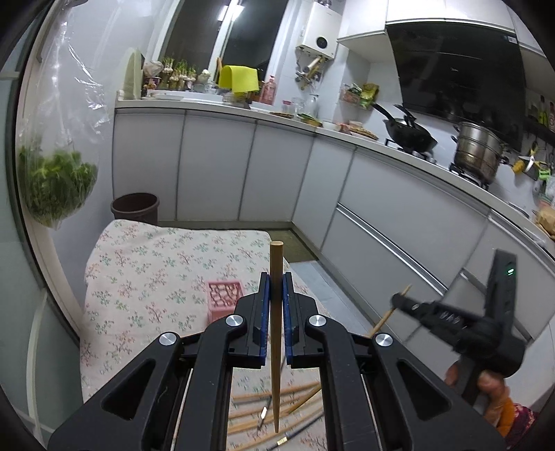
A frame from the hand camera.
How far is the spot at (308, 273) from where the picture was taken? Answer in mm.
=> 1164 mm.
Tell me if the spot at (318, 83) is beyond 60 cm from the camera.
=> Yes.
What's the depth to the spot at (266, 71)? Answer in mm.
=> 1471 mm.
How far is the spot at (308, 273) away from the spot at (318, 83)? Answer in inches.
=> 61.3 in.
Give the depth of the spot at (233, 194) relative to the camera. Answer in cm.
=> 123.4 cm.
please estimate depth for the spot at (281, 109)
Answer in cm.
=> 155.7 cm.
